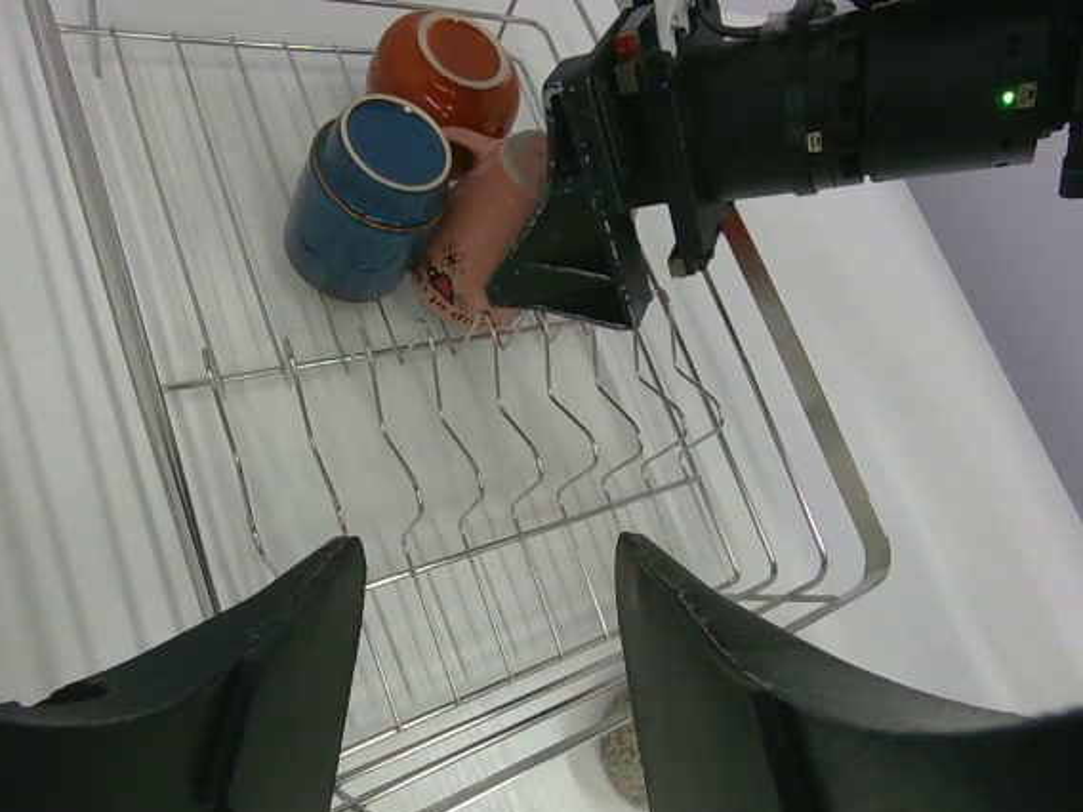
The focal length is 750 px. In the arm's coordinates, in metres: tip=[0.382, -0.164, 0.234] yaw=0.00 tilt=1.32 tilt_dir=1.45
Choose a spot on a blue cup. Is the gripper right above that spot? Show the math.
Blue cup: pixel (368, 201)
Spot straight below the gripper: (290, 681)
Gap right in the picture: about -0.005 m (measured in the arm's xy plane; from this camera angle, the point appears right of the landing spot)
Gap up in the picture: about 0.184 m
Picture right, in the arm's axes = (cos(yaw), sin(yaw)) = (cos(0.00), sin(0.00)) = (1.000, 0.000)
Picture up, in the arm's axes = (-sin(yaw), cos(yaw)) = (0.000, 1.000)
Move = gap right * picture right + gap up * picture up = -0.005 * (1.000, 0.000) + 0.184 * (0.000, 1.000) = (-0.005, 0.184) m
Goal = tip + move = (0.382, -0.164) + (-0.005, 0.184) = (0.377, 0.020) m
Length of the move = sqrt((-0.005)^2 + 0.184^2) = 0.184 m
Lined up (within 0.02 m)? 0.184 >= 0.02, so no
